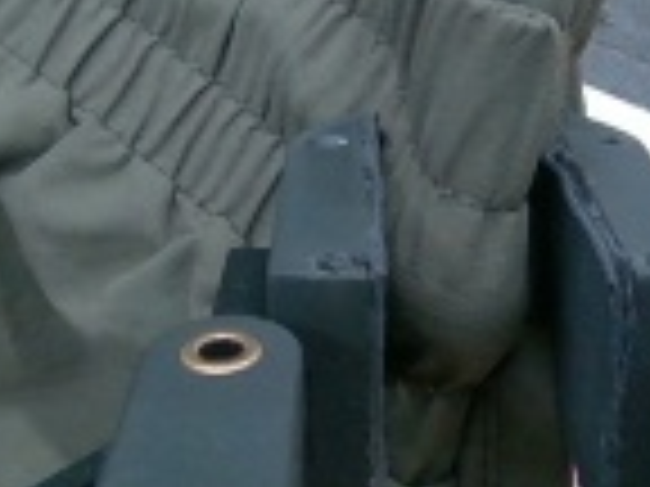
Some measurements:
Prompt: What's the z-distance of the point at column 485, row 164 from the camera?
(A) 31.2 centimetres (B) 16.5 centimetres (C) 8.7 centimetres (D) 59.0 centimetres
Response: (C) 8.7 centimetres

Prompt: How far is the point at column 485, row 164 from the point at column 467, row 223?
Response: 0.6 centimetres

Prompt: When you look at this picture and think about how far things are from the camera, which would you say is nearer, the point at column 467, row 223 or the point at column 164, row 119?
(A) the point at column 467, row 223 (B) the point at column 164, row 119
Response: (A) the point at column 467, row 223

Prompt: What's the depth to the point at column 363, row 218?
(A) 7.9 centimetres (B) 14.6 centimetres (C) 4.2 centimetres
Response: (A) 7.9 centimetres

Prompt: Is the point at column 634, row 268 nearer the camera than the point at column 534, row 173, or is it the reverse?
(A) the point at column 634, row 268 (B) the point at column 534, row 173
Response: (A) the point at column 634, row 268

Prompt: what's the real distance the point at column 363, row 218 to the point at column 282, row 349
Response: 1.5 centimetres

